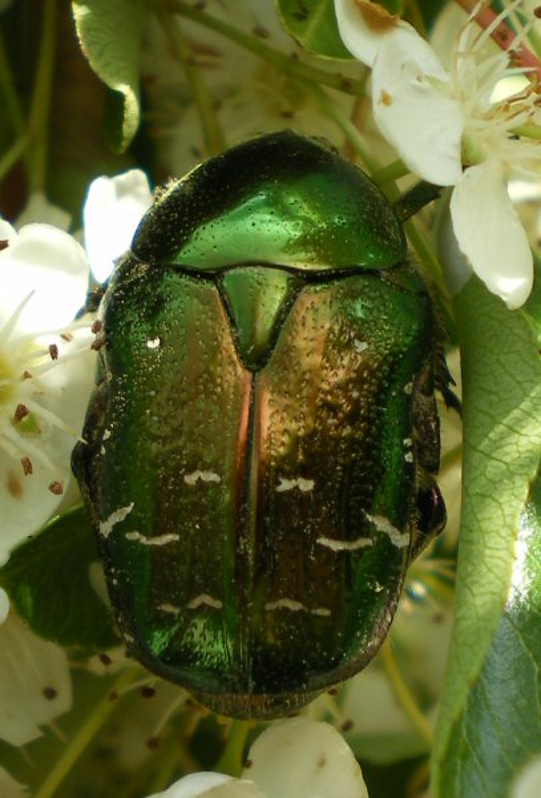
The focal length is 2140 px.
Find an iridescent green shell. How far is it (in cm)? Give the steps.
Position in the image: (262, 427)
Edges: (246, 714), (286, 132)
Size in the image = √((286 - 246)² + (714 - 132)²) = 583 px
Real size ≈ 1.7 cm
Depth = focal length × real size / size in the image = 2140 × 1.7 / 583 = 6.2 cm
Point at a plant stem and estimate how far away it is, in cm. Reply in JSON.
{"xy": [406, 694], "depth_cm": 7.5}
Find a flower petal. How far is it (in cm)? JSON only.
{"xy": [418, 109], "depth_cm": 6.4}
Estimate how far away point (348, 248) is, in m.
0.07
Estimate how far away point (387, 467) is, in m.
0.06
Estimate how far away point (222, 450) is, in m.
0.06
